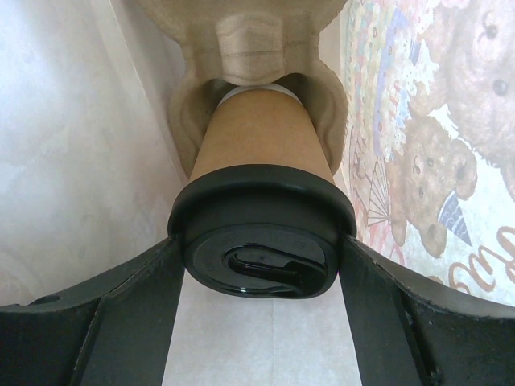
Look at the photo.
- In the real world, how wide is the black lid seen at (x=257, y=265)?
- Somewhere near 8.2 cm.
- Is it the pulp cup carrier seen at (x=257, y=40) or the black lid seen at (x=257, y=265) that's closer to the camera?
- Should be the black lid.
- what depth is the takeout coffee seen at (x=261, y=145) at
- Estimated at 14.6 cm.
